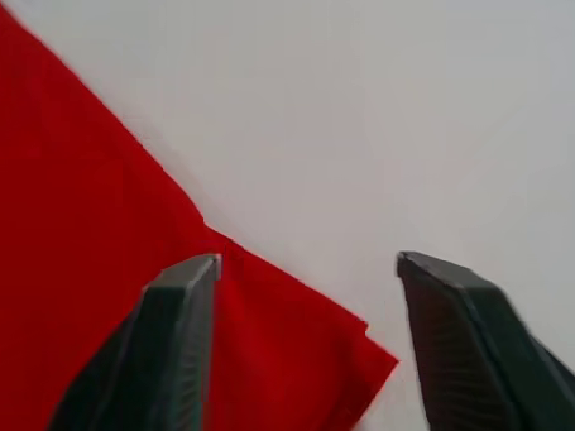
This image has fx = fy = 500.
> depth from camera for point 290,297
Point 290,297 lies at roughly 13.4 cm from the camera.
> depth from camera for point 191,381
Point 191,381 lies at roughly 7.1 cm from the camera.
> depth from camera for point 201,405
Point 201,405 lies at roughly 8.6 cm from the camera.
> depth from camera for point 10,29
Point 10,29 lies at roughly 25.1 cm from the camera.
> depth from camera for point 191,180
Point 191,180 lies at roughly 19.1 cm from the camera.
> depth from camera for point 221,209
Point 221,209 lies at roughly 17.9 cm from the camera.
